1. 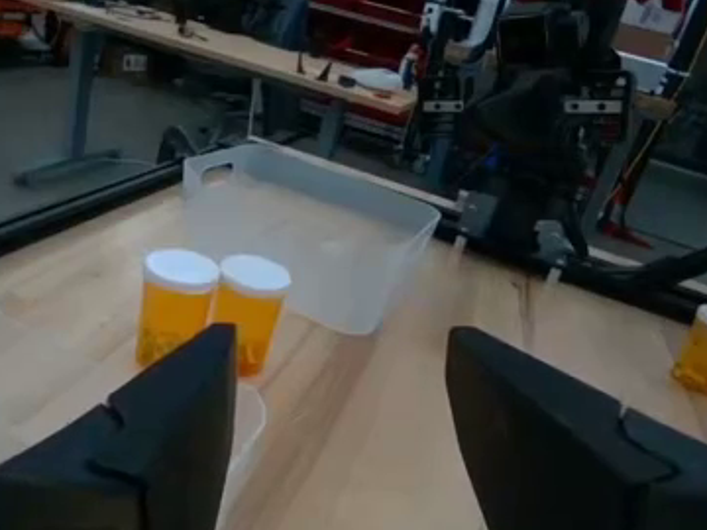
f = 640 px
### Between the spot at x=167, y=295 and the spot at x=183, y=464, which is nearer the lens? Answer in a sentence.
The spot at x=183, y=464 is in front.

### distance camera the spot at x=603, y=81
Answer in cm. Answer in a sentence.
The spot at x=603, y=81 sits about 53 cm away.

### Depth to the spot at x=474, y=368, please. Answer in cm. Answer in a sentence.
Its depth is about 9 cm.

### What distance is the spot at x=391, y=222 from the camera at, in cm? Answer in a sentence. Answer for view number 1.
I'd estimate 72 cm.

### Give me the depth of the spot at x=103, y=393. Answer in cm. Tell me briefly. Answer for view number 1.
Somewhere near 35 cm.

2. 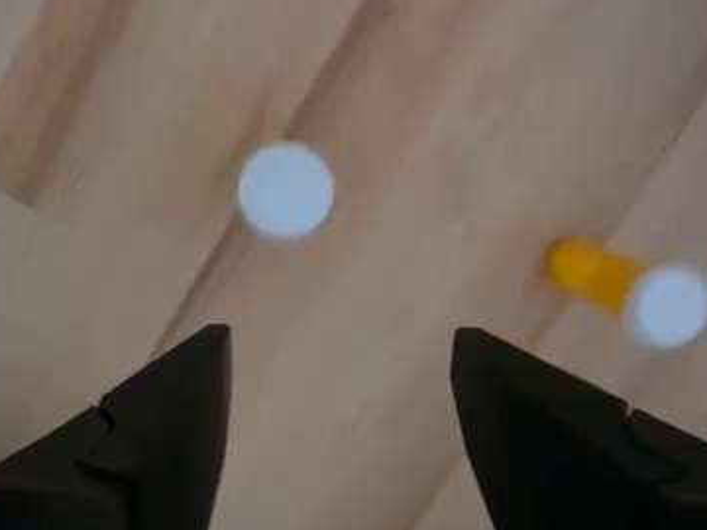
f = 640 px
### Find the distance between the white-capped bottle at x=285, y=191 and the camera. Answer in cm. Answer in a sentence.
I'd estimate 18 cm.

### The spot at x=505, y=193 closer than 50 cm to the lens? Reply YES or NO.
YES.

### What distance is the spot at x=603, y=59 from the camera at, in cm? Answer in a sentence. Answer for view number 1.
That's 58 cm.

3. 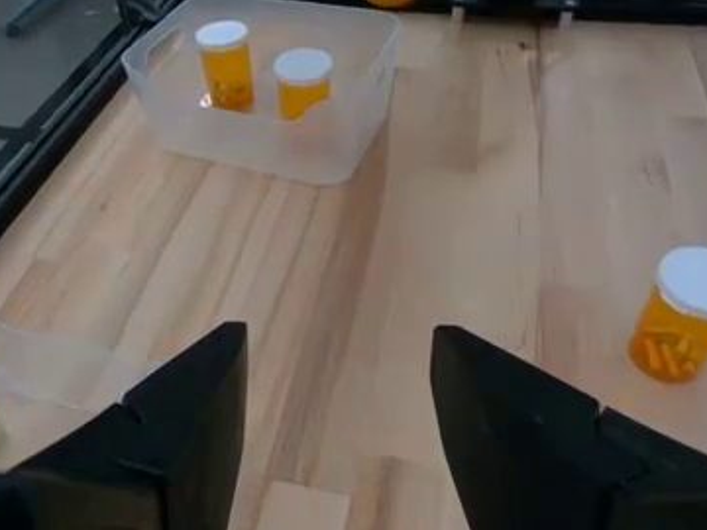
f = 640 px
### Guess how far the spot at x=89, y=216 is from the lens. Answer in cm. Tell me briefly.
Estimated at 47 cm.

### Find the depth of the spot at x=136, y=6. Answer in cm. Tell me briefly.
66 cm or so.

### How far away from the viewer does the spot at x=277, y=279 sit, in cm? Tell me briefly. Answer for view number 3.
42 cm or so.

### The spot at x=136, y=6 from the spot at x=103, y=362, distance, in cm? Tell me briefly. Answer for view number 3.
Around 45 cm.

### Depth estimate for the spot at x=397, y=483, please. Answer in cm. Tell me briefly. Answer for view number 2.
Roughly 29 cm.

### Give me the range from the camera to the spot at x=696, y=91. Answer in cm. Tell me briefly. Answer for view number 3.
Maybe 58 cm.

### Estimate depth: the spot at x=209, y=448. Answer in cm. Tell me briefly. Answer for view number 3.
Somewhere near 8 cm.

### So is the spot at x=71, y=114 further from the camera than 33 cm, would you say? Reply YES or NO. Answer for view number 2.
NO.

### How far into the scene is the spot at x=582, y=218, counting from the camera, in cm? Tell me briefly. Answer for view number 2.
Close to 28 cm.

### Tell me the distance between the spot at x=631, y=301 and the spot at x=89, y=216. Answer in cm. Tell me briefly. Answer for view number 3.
Best guess: 38 cm.

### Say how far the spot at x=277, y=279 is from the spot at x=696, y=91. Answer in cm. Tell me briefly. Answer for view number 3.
Somewhere around 41 cm.

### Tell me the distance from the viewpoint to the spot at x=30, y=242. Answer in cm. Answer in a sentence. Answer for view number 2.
That's 22 cm.

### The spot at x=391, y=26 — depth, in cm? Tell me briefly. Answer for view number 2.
24 cm.

